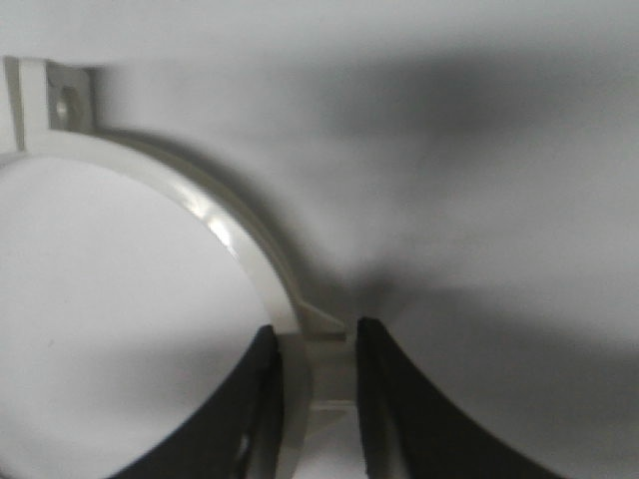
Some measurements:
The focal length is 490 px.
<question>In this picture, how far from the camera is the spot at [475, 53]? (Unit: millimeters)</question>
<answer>The camera is 119 millimeters from the spot at [475, 53].</answer>
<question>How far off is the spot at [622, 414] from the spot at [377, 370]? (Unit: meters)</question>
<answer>That's roughly 0.087 meters.</answer>
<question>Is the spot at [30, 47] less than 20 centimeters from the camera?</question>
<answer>yes</answer>
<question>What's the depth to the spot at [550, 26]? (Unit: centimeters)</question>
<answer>Somewhere near 11.7 centimeters.</answer>
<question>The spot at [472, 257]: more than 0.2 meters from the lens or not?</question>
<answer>no</answer>
